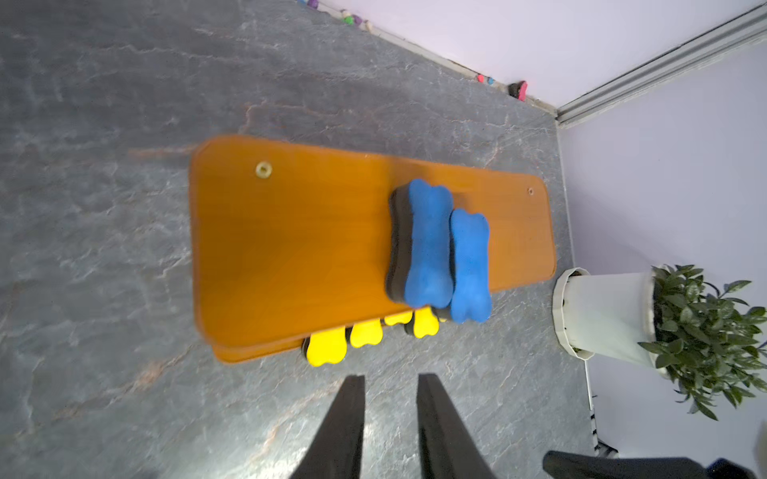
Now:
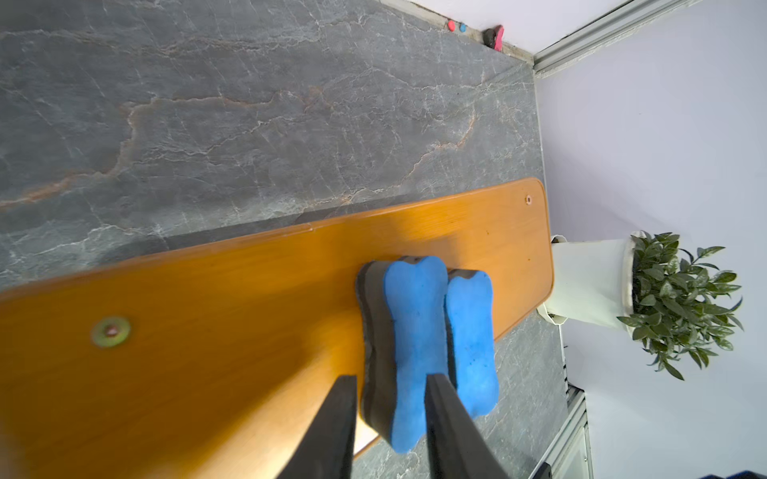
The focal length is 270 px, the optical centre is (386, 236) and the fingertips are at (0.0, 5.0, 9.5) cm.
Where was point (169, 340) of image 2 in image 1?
[287, 186]
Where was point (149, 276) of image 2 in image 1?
[283, 149]
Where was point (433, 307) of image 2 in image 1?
[441, 218]
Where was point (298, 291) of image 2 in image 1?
[354, 189]
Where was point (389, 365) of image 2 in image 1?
[407, 243]
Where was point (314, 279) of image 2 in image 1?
[364, 186]
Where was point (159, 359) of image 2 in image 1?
[281, 194]
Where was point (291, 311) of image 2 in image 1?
[349, 199]
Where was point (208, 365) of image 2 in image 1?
[303, 209]
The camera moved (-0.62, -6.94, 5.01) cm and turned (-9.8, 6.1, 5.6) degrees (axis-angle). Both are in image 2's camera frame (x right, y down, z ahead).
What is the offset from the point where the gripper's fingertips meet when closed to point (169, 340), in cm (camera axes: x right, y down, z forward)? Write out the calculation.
Match in image 1: (287, 186)
Lens distortion: small
With the camera's turn undone = (287, 186) rotated by (9.8, -6.1, -5.6) degrees = (240, 145)
Disparity in y = 145 - 340 = -195 px
Pixels from centre = 145 - 236 = -91 px
Depth = (focal length * move down - pixels from centre * move ahead) / disparity = (270 * (-6.94) - (-91) * 5.01) / (-195) = (-1873.8 - (-455.91)) / (-195) = -1417.89 / (-195) = 7.3 cm
Right of the camera ~ -5.9 cm
Down from the camera ~ 2.6 cm
Offset = (right, down, depth) - fingertips = (-5.9, 2.6, 7.3) - (0.0, 5.0, 9.5) = (-5.9, -2.4, -2.2) cm
Between the fingers? no
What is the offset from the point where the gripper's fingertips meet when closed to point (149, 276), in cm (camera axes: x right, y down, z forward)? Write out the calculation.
Match in image 1: (283, 149)
Lens distortion: small, but non-square pixels can throw off triangulation
Estimated depth ~ 7.6 cm
Right of the camera = (x - centre x) * depth / focal length = (149 - 386) * 7.6 / 270 = -6.7 cm
Down from the camera = (y - centre y) * depth / focal length = (276 - 236) * 7.6 / 270 = 1.1 cm
Offset = (right, down, depth) - fingertips = (-6.7, 1.1, 7.6) - (0.0, 5.0, 9.5) = (-6.7, -3.9, -1.9) cm
Between the fingers? no
